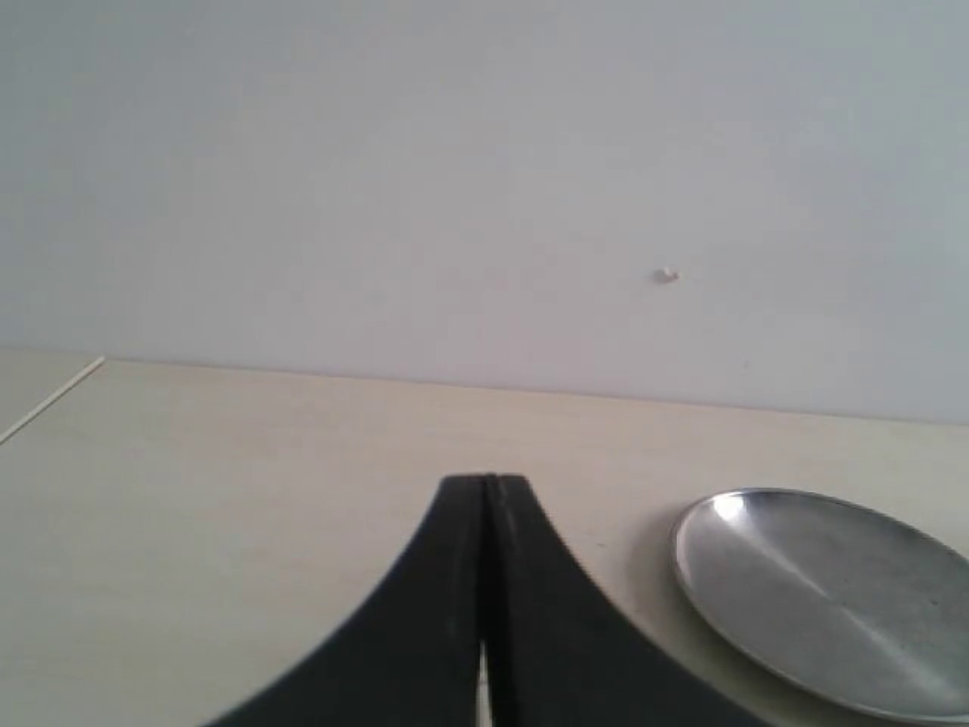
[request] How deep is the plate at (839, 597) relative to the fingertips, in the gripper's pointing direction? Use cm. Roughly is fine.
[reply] The forward offset of the plate at (839, 597) from the gripper's fingertips along the gripper's pointing direction is 28 cm.
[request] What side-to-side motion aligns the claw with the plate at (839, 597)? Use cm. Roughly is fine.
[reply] The left/right displacement of the plate at (839, 597) relative to the tool tip is 22 cm to the right.
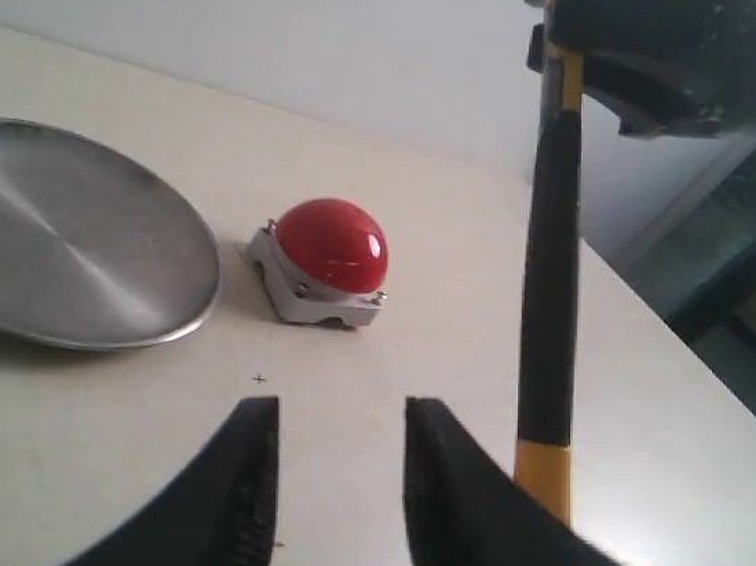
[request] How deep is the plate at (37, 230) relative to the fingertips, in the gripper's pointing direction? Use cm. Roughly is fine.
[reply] The forward offset of the plate at (37, 230) from the gripper's fingertips along the gripper's pointing direction is 29 cm.
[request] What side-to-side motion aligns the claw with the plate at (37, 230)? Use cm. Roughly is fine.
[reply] The left/right displacement of the plate at (37, 230) relative to the tool tip is 18 cm to the left.
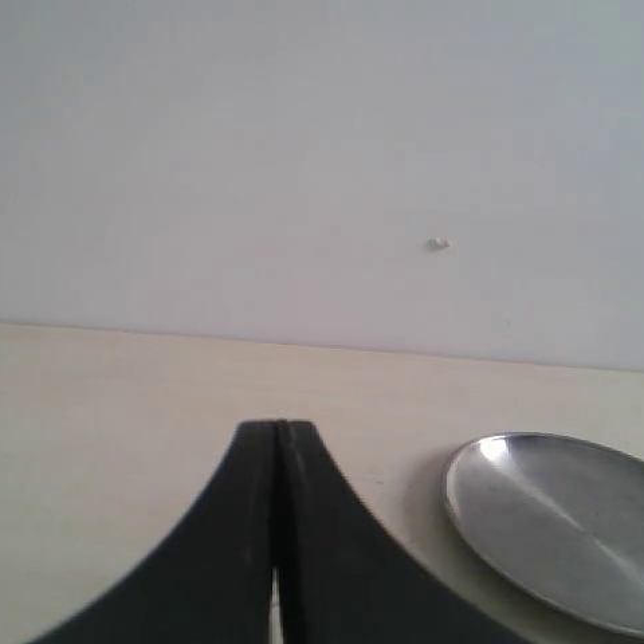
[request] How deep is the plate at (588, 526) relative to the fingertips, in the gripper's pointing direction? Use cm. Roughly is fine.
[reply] The forward offset of the plate at (588, 526) from the gripper's fingertips along the gripper's pointing direction is 28 cm.
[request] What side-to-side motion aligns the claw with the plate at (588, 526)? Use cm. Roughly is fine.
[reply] The left/right displacement of the plate at (588, 526) relative to the tool tip is 22 cm to the right.
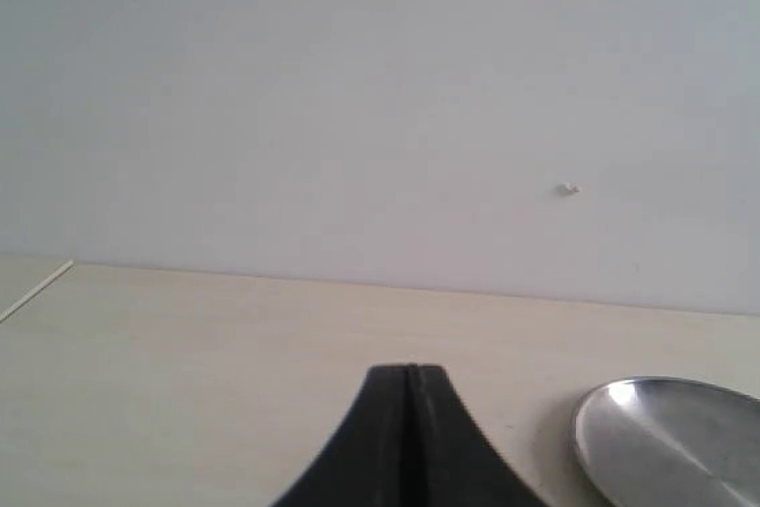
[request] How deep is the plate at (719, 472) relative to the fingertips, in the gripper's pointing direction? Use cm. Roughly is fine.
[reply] The forward offset of the plate at (719, 472) from the gripper's fingertips along the gripper's pointing direction is 28 cm.
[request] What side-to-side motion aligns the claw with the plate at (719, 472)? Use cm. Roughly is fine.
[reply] The left/right displacement of the plate at (719, 472) relative to the tool tip is 22 cm to the right.
